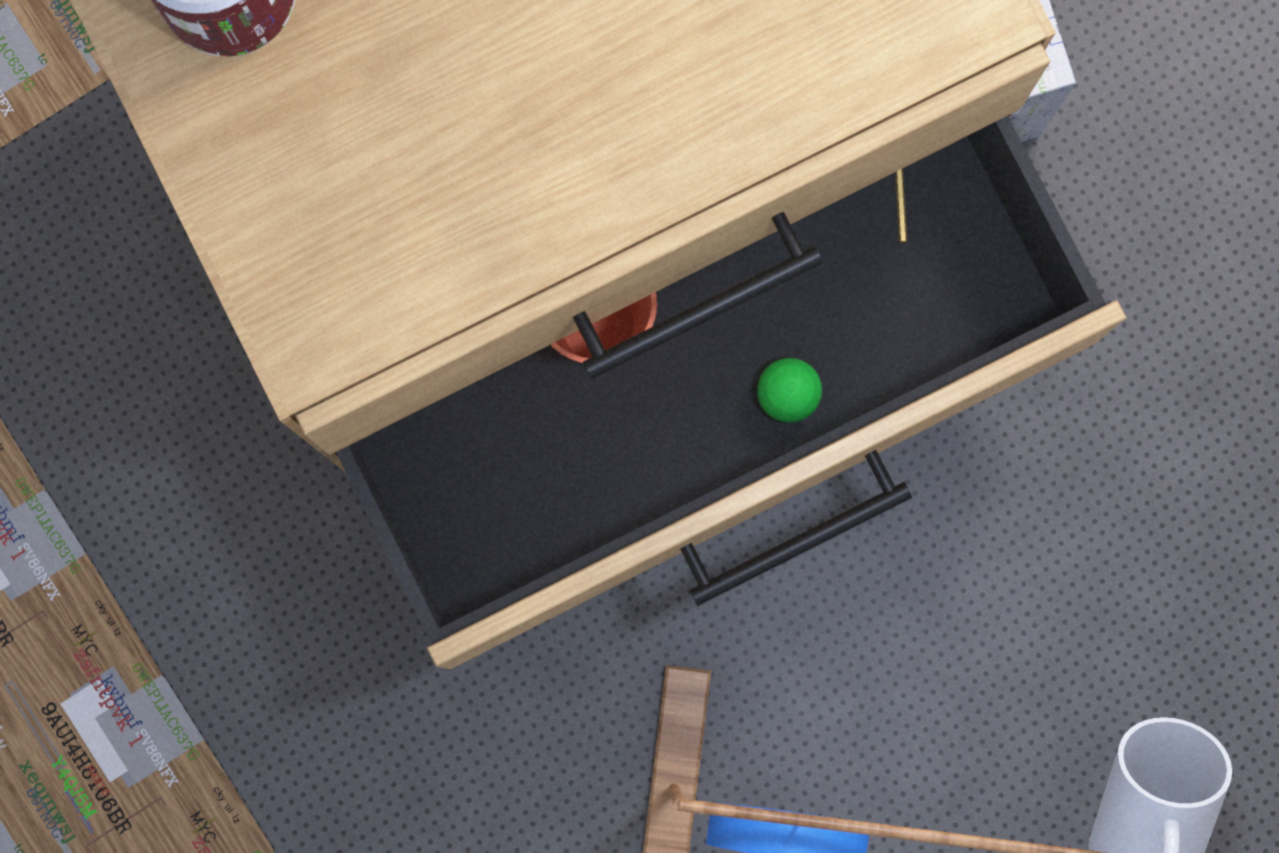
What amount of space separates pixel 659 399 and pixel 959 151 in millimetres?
244

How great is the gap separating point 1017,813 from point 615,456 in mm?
378

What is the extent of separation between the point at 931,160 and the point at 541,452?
30.6 cm

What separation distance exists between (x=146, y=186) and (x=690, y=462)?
1.449 feet

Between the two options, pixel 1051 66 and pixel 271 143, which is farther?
pixel 1051 66

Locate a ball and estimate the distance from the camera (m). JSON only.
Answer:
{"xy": [789, 390], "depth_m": 1.844}

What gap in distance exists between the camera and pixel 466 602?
1872mm

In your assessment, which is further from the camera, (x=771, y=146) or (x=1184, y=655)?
(x=1184, y=655)

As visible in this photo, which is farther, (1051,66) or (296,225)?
(1051,66)

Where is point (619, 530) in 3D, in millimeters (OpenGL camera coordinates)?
(-13, -65, -1876)

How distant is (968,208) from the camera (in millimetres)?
1894

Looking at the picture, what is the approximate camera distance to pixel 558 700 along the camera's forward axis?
2.014 meters

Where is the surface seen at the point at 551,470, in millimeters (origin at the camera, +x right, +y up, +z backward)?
(-55, -28, -1879)

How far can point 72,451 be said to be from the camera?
2.029m

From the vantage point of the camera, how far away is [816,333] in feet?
6.191

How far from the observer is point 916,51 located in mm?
1623

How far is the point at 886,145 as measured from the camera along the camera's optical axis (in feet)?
5.357

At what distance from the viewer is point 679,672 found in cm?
200.3
